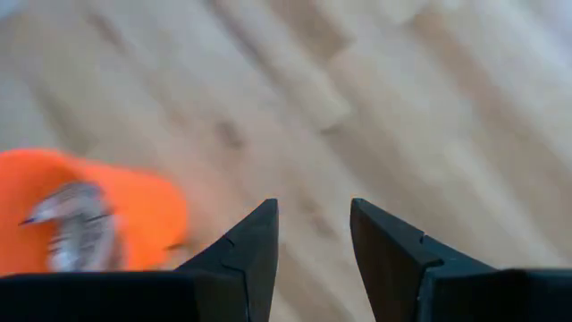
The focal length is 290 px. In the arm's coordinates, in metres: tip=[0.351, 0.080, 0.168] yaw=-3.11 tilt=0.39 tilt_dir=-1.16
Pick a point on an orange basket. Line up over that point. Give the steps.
Orange basket: pixel (146, 201)
Spot straight below the gripper: (330, 180)
Gap right in the picture ≈ -0.143 m
Gap up in the picture ≈ -0.013 m
Picture right, in the arm's axes = (cos(yaw), sin(yaw)) = (cos(-3.11), sin(-3.11)) = (-1.000, -0.032)
Picture up, in the arm's axes = (-sin(yaw), cos(yaw)) = (0.032, -1.000)
Move = gap right × picture right + gap up × picture up = -0.143 × (-1.000, -0.032) + (-0.013) × (0.032, -1.000) = (0.143, 0.018) m
New position = tip + move = (0.351, 0.080) + (0.143, 0.018) = (0.494, 0.098) m
Length of the move = √(0.143² + 0.018²) = 0.144 m
Already lined up (within 0.02 m)? 0.144 ≥ 0.02, so no
